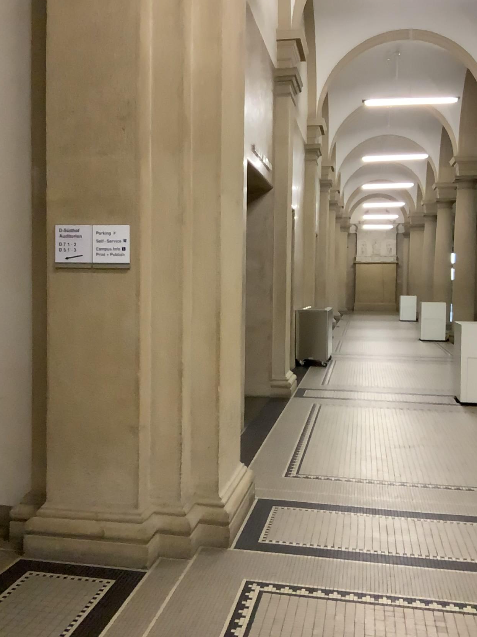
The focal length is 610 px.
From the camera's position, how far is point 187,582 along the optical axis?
122 inches

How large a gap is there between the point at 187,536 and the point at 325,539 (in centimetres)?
81

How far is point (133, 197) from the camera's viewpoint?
3261 millimetres

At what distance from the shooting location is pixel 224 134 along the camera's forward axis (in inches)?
138

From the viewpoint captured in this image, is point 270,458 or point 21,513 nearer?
point 21,513

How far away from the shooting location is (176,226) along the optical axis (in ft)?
11.2

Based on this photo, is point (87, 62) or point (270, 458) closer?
point (87, 62)

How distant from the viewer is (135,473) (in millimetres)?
3369

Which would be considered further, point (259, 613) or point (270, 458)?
point (270, 458)

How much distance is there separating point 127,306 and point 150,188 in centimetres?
65

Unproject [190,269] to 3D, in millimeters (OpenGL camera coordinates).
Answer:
(-274, 281, -3493)

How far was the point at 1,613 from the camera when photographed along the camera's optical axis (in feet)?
9.25

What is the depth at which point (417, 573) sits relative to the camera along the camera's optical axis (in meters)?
3.20

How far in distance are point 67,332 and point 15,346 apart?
0.57m

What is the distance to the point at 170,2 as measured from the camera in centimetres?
334

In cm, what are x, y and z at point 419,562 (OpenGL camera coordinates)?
(98, -131, -333)

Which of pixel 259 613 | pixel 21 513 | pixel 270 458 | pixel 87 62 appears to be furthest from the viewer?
pixel 270 458

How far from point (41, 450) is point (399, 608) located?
214 cm

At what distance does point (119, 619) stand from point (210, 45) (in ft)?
9.86

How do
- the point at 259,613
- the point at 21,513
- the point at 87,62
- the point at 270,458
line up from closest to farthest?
the point at 259,613, the point at 87,62, the point at 21,513, the point at 270,458

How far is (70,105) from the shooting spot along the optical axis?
3291 millimetres

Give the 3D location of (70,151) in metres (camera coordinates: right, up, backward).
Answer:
(-0.91, 0.90, -3.31)

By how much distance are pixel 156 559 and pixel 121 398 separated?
87 centimetres
